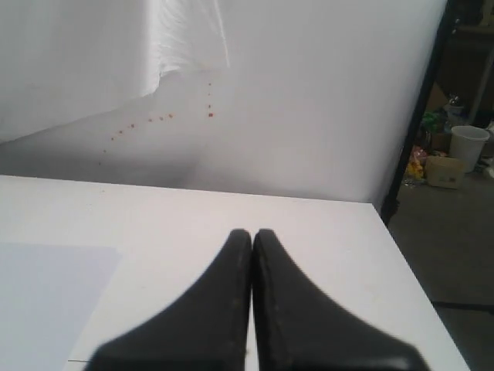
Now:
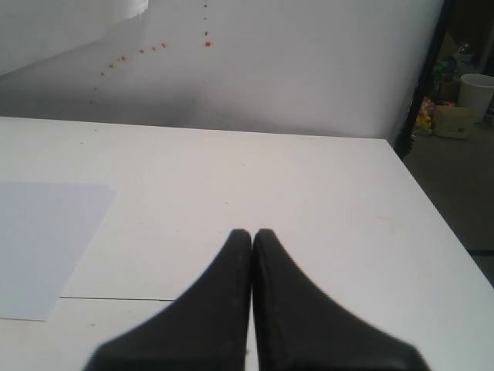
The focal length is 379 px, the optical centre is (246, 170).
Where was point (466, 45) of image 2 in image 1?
[456, 97]
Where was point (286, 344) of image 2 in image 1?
on the gripper
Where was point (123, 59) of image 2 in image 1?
[132, 126]
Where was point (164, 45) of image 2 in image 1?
[171, 116]
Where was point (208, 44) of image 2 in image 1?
[210, 115]
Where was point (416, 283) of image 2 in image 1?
hidden
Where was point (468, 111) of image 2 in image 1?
[458, 162]
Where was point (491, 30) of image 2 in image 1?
[479, 84]
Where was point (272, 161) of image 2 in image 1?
[265, 226]
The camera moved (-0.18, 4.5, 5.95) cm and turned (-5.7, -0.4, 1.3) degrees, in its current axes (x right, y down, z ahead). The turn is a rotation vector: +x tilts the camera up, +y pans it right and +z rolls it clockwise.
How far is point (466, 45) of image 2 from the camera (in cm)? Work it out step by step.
Match in image 1: (456, 97)
Lens distortion: small
Corrected for the turn = (456, 97) rotated by (5.7, 0.4, -1.3) degrees = (463, 52)
Shift in y = 52 - 45 = 7 px, too small to triangulate
Depth by eye ≈ 350.0 cm
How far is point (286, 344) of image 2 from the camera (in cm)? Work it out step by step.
Match in image 1: it moves with the camera, so can't triangulate
Depth by eye ≈ 5.6 cm
